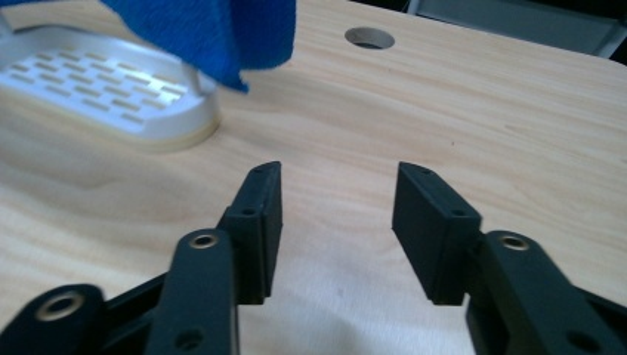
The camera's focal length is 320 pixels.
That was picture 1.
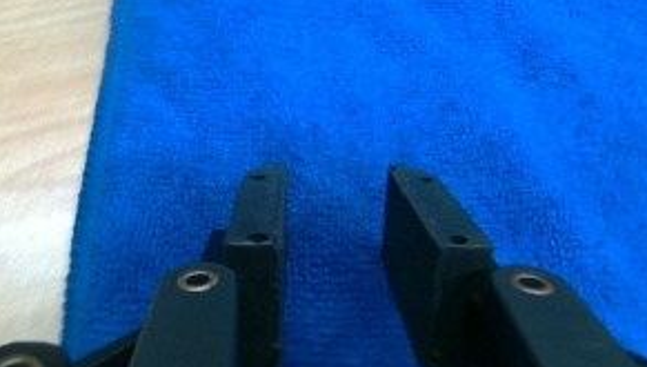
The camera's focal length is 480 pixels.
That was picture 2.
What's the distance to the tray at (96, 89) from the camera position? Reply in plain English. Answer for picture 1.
Maybe 209 mm.
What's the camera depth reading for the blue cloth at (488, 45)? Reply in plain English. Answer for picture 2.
184 mm, roughly.
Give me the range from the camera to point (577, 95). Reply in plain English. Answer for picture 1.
273 mm.
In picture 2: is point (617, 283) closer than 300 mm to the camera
Yes.
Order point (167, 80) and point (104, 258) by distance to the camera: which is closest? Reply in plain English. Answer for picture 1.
Going with point (104, 258).
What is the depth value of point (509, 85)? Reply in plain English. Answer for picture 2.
178 mm or so.
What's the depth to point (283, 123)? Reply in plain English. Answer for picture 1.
Its depth is about 219 mm.
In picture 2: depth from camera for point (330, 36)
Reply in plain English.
Maybe 177 mm.
